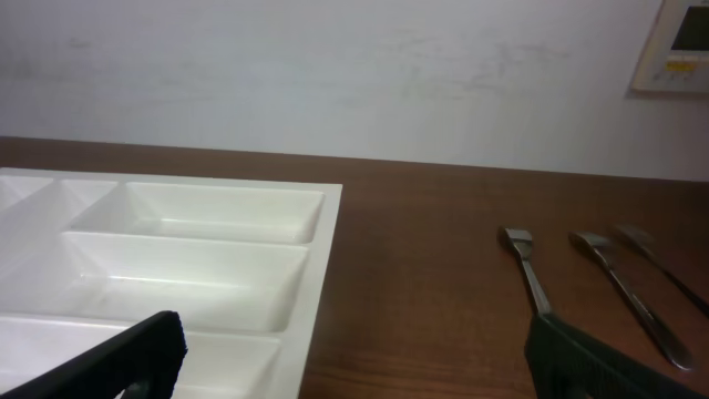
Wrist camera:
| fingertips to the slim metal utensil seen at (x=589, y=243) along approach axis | 27.7 centimetres |
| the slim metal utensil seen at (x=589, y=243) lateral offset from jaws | right by 26.8 centimetres |
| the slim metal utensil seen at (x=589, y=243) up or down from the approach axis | down |
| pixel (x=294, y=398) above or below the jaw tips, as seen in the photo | below |
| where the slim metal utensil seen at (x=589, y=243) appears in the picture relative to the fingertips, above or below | above |
